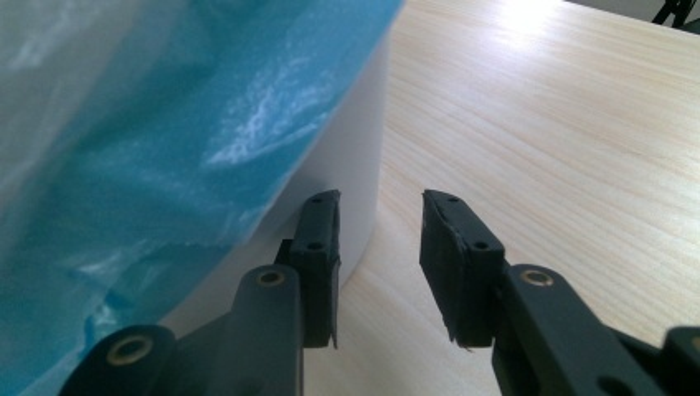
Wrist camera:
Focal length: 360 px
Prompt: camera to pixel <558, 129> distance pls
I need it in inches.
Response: 9.6 inches

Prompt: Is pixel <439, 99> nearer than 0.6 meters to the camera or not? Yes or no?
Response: yes

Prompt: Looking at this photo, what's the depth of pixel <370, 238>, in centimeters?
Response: 19.1 centimeters

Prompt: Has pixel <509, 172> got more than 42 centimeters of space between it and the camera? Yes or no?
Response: no

